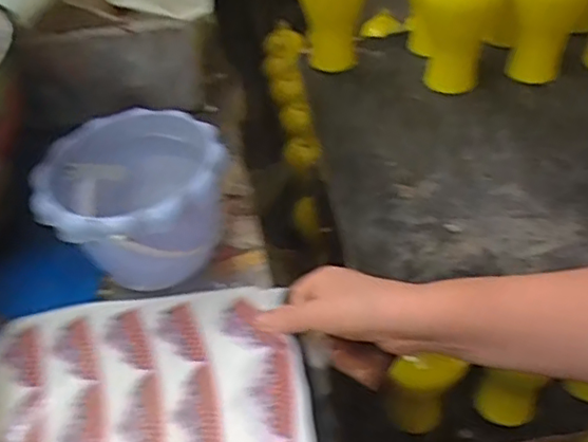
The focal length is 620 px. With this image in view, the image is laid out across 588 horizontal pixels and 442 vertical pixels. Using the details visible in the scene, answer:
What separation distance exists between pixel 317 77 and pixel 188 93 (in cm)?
26.8

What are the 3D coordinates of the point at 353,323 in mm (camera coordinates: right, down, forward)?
(44, 76, 463)

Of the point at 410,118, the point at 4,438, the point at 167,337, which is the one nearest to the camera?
the point at 4,438

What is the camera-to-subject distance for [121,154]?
1.945 feet

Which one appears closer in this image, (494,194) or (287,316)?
(287,316)

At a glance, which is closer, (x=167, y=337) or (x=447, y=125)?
(x=167, y=337)

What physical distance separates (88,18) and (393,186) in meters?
0.39

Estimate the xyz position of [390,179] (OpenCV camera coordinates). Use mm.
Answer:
(117, -51, 758)

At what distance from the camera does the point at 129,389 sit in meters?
0.49

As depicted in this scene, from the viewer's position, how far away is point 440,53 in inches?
39.23

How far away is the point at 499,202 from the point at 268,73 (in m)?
1.07

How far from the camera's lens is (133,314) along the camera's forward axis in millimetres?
537

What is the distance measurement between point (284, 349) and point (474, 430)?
1.216ft

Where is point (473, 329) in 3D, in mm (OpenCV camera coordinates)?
(127, 77, 441)

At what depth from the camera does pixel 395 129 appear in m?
0.85

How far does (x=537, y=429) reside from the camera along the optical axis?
75.3cm

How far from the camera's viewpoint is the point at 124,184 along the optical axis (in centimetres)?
59.7

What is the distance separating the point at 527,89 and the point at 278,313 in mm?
588

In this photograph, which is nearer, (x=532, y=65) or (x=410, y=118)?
(x=410, y=118)

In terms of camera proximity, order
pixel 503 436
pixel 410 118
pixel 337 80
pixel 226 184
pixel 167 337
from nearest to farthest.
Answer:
1. pixel 167 337
2. pixel 226 184
3. pixel 503 436
4. pixel 410 118
5. pixel 337 80

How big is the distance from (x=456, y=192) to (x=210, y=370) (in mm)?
380

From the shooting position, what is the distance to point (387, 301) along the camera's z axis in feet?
1.49

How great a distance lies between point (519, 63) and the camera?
1080 millimetres
